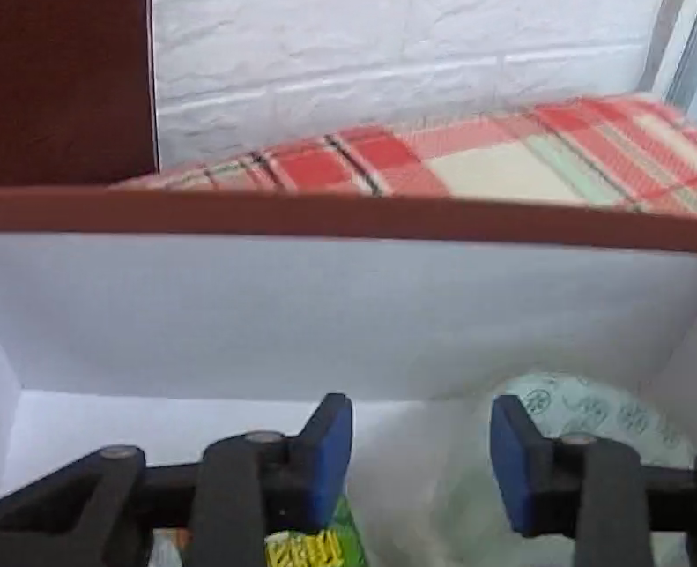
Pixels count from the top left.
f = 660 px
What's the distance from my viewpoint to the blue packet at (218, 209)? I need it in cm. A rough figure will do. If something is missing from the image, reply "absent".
absent
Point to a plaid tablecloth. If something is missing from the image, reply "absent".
(524, 158)
